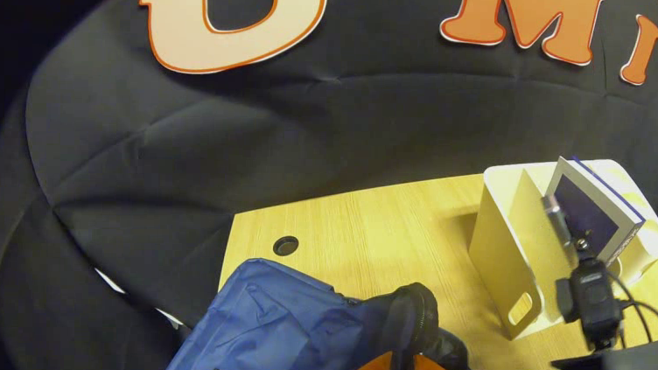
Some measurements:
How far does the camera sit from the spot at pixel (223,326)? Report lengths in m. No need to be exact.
0.31 meters.

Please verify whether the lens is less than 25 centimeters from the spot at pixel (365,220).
No.

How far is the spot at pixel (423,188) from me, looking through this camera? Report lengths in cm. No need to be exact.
65 centimeters.

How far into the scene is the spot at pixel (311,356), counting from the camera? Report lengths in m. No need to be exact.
0.27 meters.

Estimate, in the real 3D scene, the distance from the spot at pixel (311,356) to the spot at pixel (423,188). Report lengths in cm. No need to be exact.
51 centimeters.

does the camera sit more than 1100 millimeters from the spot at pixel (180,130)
No.

